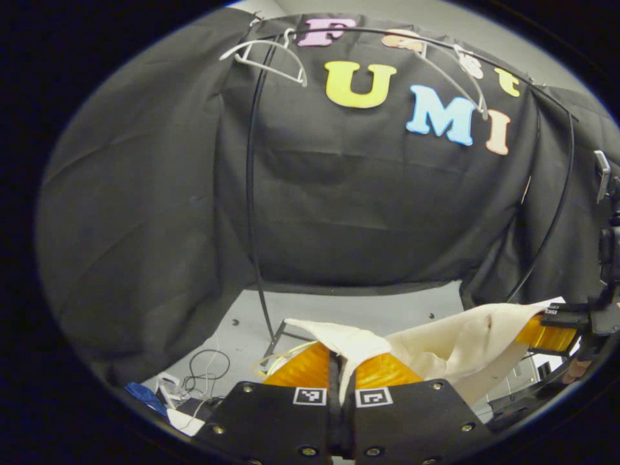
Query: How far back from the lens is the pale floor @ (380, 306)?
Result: 1.199 metres
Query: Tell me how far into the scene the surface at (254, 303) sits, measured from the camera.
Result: 1.235 metres
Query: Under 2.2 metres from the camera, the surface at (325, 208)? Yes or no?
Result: yes
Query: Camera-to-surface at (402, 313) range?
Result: 1.141 metres
